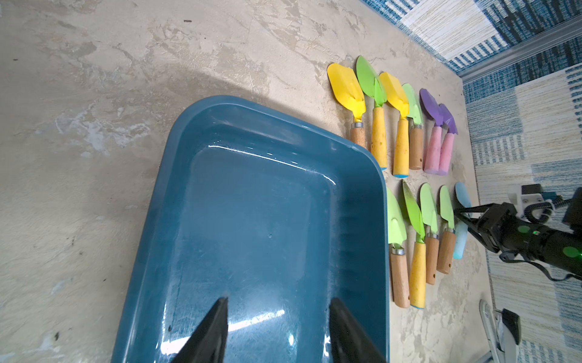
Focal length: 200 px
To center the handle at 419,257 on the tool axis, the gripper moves 241 millimetres right and 192 millimetres down.
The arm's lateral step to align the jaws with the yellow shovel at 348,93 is 100 millimetres right.
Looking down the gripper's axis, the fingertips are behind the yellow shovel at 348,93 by 262 millimetres.
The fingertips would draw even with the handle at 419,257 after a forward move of 194 millimetres.
